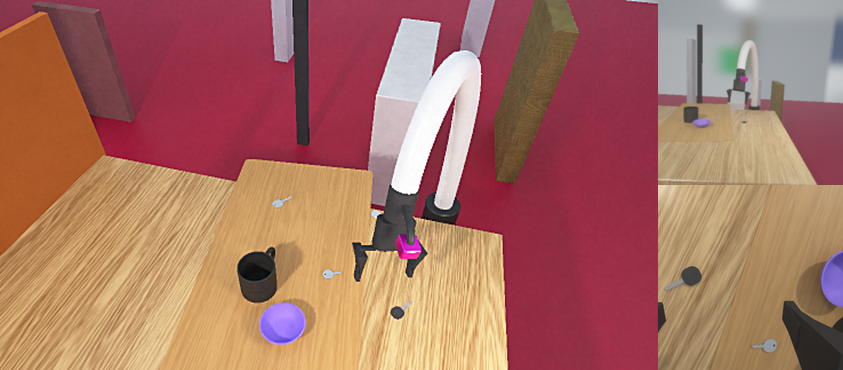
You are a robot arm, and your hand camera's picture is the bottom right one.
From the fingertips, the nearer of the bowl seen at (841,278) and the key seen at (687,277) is the key.
